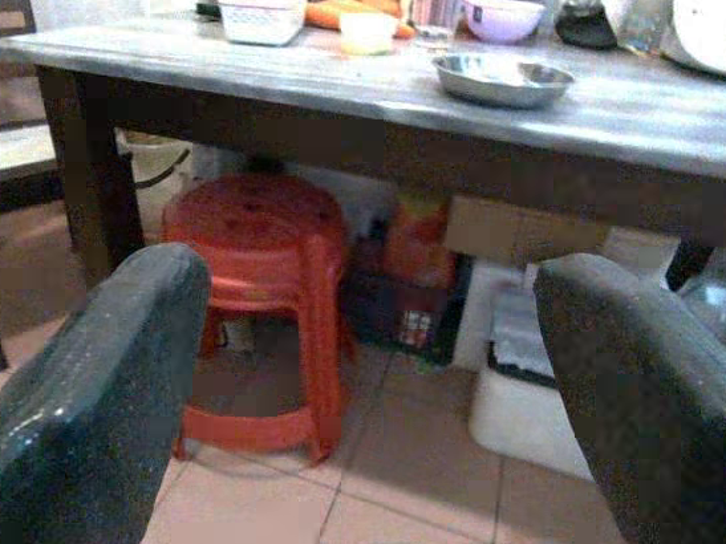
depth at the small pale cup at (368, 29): 0.732 m
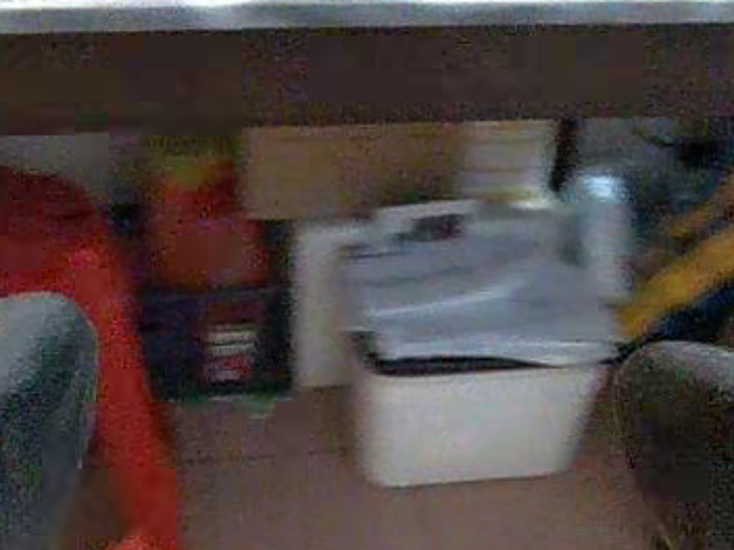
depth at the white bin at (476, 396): 1.024 m
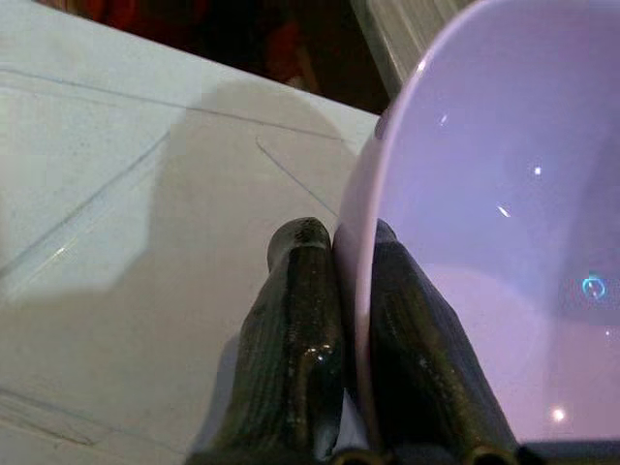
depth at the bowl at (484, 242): 0.137 m
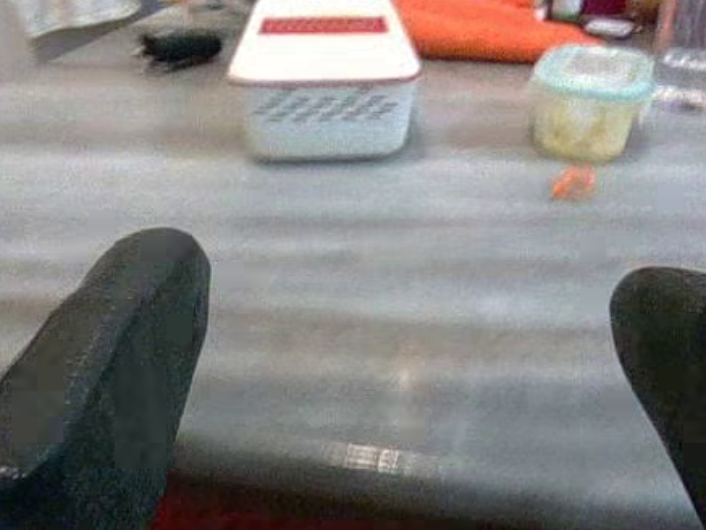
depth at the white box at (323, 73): 0.330 m
